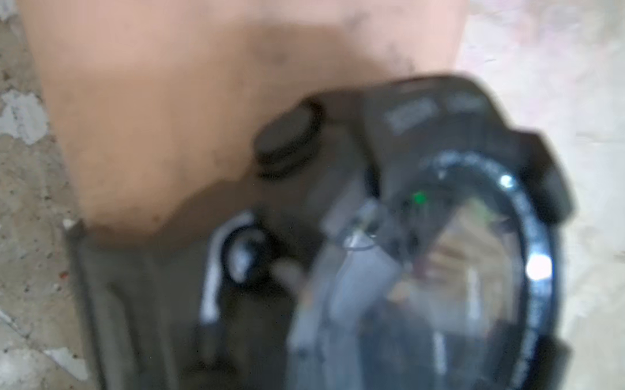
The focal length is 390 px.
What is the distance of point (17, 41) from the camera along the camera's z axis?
0.09 m

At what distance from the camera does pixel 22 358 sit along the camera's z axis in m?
0.10

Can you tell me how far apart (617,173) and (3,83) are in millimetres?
264

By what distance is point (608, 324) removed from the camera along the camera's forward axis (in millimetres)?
231

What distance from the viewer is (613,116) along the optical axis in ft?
0.69

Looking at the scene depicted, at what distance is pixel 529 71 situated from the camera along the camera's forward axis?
17.9 centimetres

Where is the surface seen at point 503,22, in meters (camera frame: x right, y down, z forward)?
(0.076, -0.066, 0.169)

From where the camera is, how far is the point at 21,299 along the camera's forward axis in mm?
99

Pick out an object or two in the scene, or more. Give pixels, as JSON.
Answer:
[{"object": "watch", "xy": [380, 318]}]

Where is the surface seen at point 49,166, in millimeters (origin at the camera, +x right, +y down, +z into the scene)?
(-73, -7, 98)

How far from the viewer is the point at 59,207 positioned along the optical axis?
101 millimetres

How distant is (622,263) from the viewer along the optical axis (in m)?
0.23
